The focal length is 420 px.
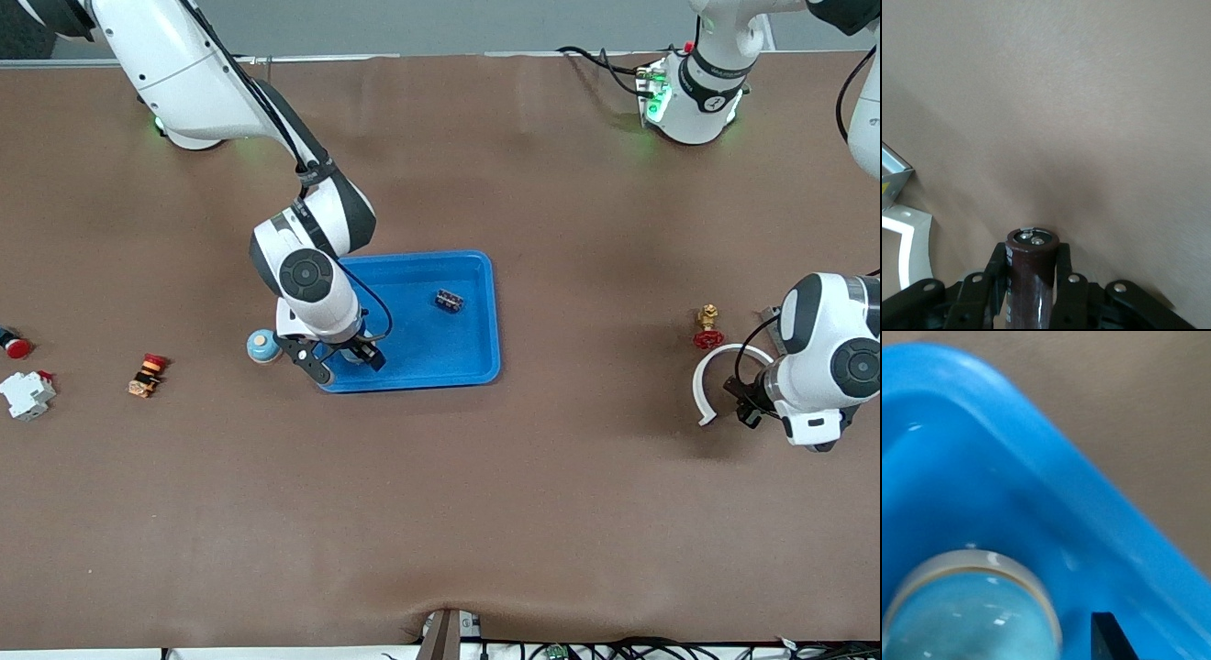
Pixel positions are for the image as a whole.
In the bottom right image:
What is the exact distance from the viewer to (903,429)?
132 millimetres

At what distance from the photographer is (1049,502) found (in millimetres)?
133

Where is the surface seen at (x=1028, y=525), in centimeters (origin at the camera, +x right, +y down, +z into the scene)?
(-0.7, 1.1, 15.2)

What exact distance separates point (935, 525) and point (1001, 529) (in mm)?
24

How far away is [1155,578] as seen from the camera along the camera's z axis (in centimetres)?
13.2

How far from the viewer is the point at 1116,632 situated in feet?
0.455

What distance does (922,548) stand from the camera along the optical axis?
5.78 inches

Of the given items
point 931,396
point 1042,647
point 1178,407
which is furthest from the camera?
point 1178,407

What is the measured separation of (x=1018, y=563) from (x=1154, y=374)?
0.275 feet

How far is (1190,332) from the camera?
0.152m

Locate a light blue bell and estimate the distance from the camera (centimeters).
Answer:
(971,625), 12.3 centimeters

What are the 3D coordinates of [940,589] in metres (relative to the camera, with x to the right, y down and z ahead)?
(-0.033, 0.029, 0.129)

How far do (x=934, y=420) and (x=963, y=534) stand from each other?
4.2cm

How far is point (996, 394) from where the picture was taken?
111 mm

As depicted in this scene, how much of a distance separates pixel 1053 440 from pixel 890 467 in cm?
5.9

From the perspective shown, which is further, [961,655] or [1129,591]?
[1129,591]

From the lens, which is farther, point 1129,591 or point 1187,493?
point 1187,493

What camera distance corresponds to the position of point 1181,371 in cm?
15.5
